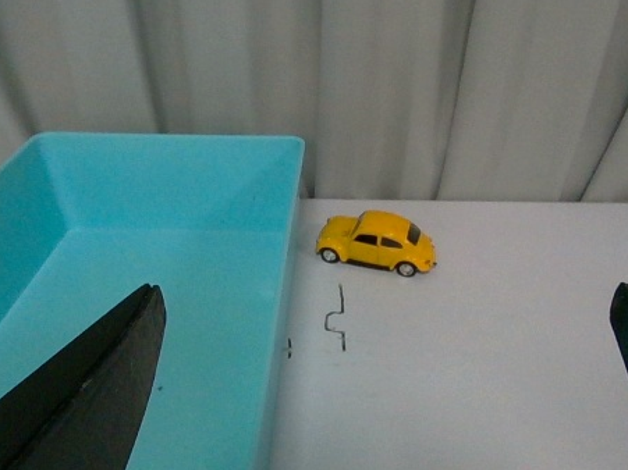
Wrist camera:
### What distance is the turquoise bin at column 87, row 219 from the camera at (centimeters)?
53.6

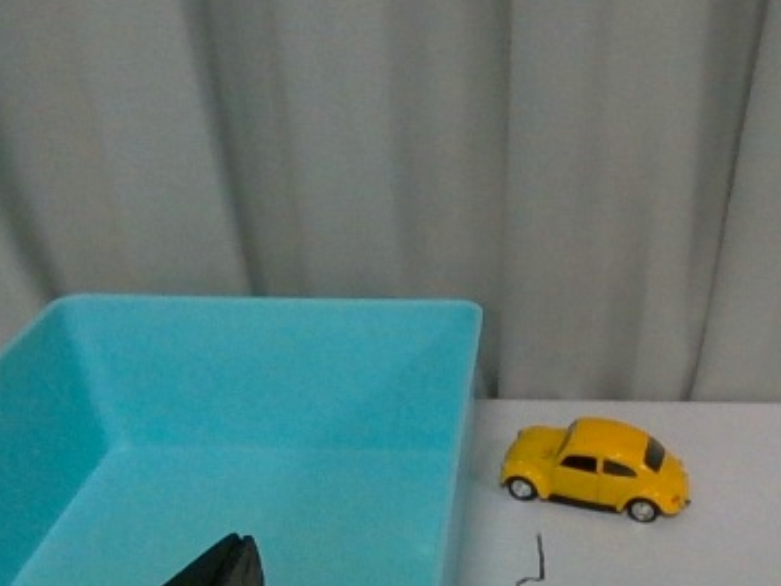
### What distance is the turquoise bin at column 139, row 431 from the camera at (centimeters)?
53.5

